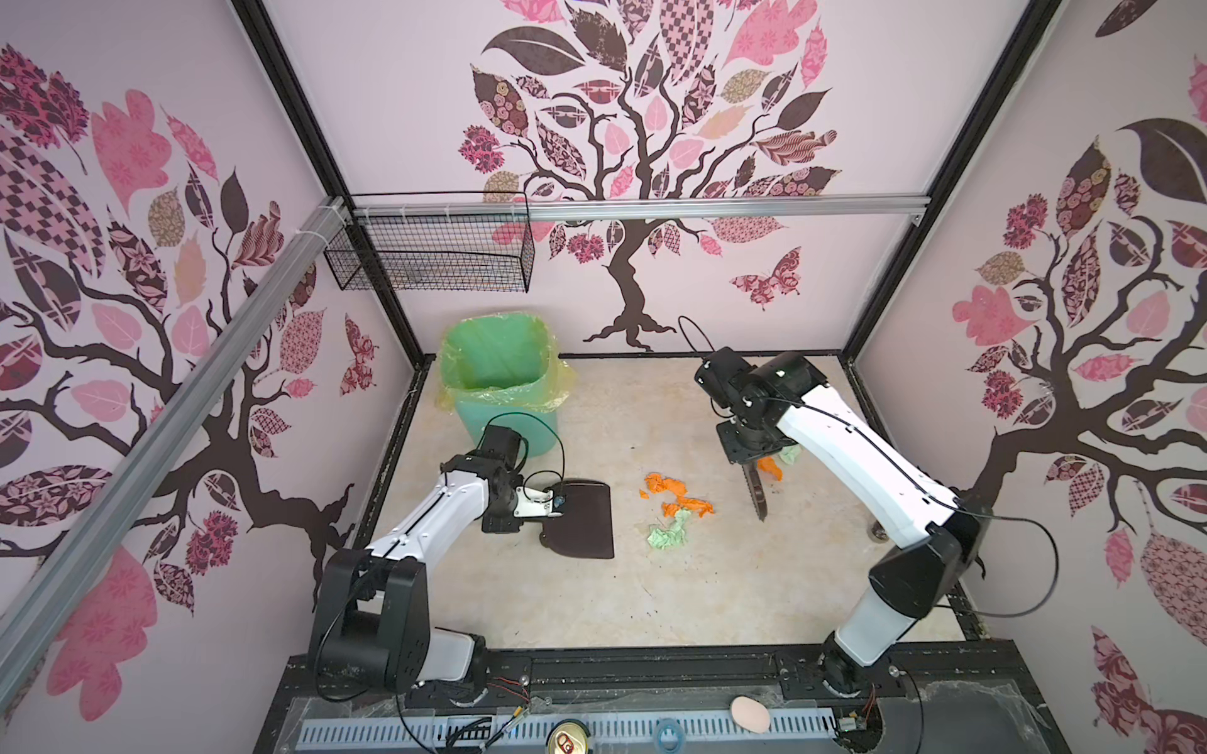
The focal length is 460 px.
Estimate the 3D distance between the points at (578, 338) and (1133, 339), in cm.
102.2
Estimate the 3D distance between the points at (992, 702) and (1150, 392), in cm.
52.9
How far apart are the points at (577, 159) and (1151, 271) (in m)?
0.866
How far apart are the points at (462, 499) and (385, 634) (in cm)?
17.5
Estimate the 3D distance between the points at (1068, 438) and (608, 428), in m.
0.801
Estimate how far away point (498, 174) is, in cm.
89.8
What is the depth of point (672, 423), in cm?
110.5
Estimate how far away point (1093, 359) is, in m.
0.646
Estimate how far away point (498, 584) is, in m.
0.871
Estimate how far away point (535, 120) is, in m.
0.823
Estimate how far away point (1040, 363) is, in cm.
72.8
